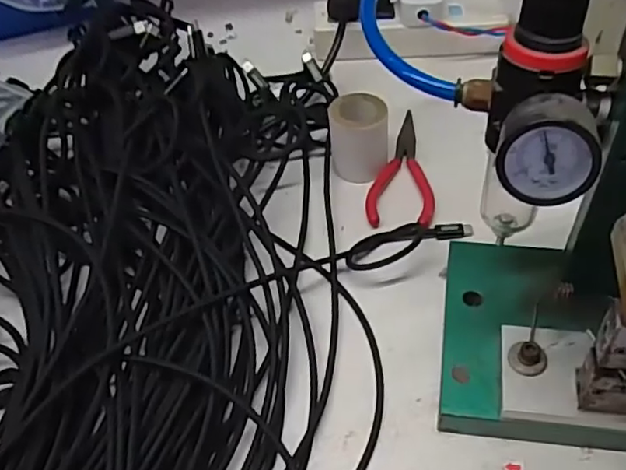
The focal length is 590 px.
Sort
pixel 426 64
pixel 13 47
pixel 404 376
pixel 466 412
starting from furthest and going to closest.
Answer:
pixel 13 47, pixel 426 64, pixel 404 376, pixel 466 412

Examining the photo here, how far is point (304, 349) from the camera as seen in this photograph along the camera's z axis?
333 mm

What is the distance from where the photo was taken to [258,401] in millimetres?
310

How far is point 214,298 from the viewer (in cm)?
33.5

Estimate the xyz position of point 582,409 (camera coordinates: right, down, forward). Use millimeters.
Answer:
(128, 83, 262)

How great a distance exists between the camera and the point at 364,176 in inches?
16.62

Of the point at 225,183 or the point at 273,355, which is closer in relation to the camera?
the point at 273,355

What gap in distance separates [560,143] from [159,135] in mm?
259

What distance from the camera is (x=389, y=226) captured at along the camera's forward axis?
1.292 feet

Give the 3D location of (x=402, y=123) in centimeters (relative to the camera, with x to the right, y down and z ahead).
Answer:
(7.2, -8.8, 46.5)

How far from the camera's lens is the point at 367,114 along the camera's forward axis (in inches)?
16.13

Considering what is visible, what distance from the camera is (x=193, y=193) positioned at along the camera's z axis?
1.274 ft

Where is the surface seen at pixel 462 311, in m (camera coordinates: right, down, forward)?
(0.085, 0.044, 0.325)

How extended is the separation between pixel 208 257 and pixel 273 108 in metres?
0.151

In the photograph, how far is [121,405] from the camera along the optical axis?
298 millimetres

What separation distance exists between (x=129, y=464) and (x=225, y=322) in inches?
3.37

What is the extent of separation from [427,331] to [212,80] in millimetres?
224

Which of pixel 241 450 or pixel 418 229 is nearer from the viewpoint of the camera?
pixel 241 450

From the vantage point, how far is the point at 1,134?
0.404 meters

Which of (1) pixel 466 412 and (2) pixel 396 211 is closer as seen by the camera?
(1) pixel 466 412

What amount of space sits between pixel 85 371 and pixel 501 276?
9.12 inches

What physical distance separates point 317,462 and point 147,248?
6.37 inches

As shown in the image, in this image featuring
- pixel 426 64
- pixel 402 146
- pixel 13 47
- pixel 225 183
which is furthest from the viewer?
pixel 13 47
